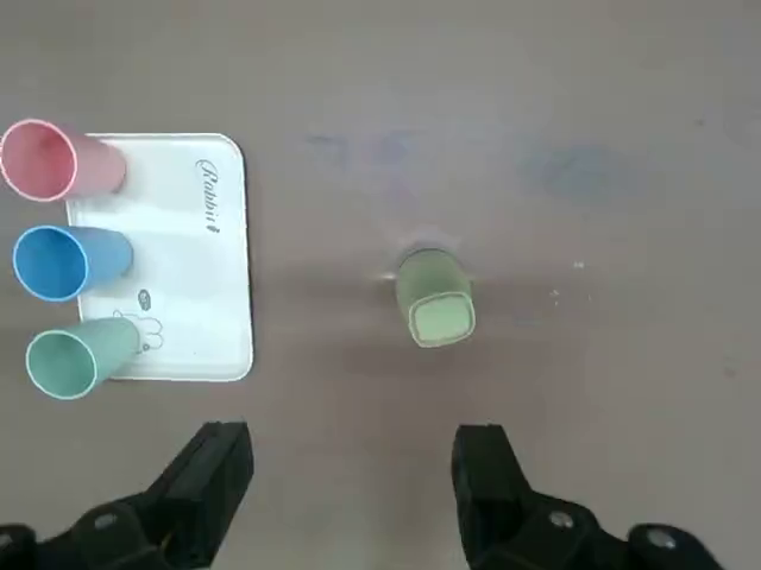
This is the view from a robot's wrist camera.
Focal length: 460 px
estimated width of the blue cup at x=54, y=263 (cm) = 7.8
depth at the blue cup at x=54, y=263 (cm) = 51.0
